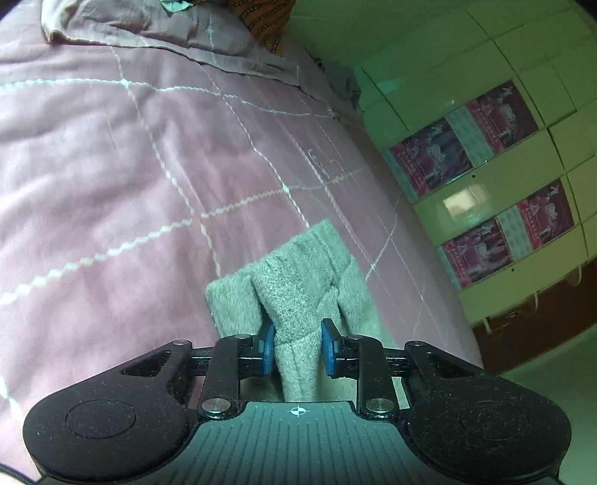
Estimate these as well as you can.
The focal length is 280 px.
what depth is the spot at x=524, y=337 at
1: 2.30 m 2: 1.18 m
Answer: 1: 2.30 m
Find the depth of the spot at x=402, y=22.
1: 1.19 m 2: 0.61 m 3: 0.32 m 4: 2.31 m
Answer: 1: 1.19 m
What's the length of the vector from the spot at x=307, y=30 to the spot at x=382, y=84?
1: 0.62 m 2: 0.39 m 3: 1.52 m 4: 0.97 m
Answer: 4: 0.97 m
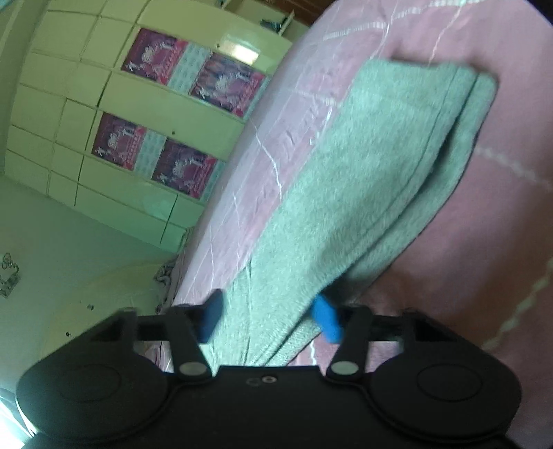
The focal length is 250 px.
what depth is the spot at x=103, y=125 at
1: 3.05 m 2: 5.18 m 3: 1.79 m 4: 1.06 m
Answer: 3: 1.79 m
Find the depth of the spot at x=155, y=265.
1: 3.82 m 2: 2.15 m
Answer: 2: 2.15 m
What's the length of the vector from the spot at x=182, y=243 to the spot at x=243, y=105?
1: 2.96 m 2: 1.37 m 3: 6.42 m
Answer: 2: 1.37 m
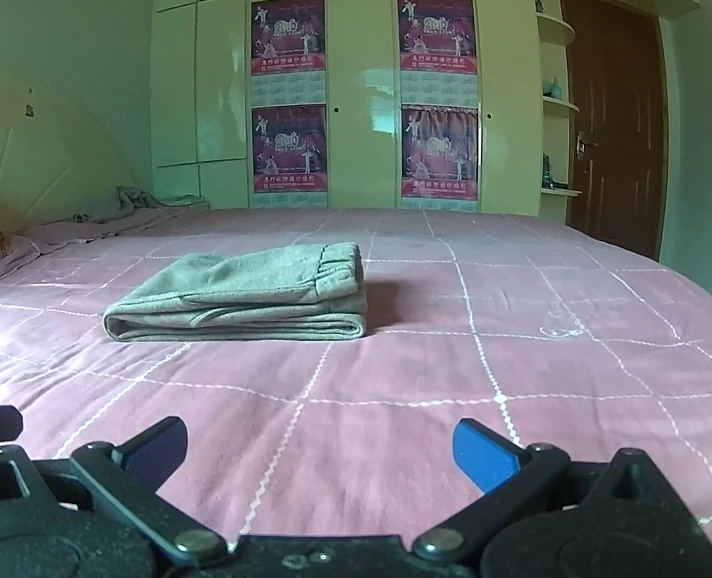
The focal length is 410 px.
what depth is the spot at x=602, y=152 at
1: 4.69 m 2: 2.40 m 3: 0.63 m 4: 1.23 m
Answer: 2: 2.40 m
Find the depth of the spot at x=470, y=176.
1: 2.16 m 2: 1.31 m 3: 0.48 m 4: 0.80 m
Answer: 1: 2.16 m
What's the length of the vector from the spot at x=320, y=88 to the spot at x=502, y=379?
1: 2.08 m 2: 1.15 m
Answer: 1: 2.08 m
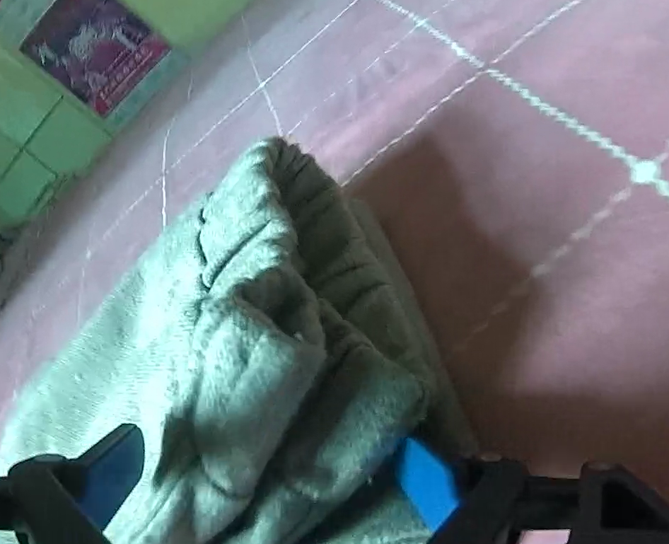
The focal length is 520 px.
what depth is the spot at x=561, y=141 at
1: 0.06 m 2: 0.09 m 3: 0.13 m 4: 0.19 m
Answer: 4: 0.19 m
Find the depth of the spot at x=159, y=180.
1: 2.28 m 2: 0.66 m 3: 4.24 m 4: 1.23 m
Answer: 2: 0.66 m
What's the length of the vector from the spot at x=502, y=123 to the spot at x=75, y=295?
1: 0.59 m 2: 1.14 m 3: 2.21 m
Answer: 1: 0.59 m
